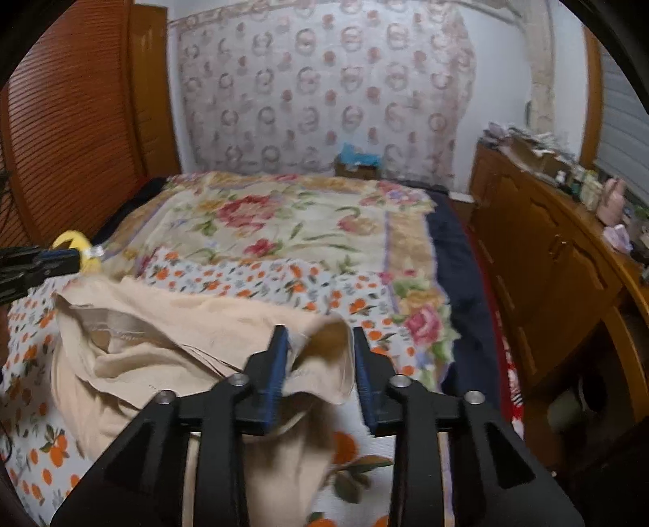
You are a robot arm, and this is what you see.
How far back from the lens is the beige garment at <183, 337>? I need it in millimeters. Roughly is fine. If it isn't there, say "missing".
Roughly 162 millimeters

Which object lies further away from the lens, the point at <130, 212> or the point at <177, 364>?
The point at <130, 212>

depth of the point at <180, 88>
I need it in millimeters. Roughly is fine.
Roughly 1496 millimeters

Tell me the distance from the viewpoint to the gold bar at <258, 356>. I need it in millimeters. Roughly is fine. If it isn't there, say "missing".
missing

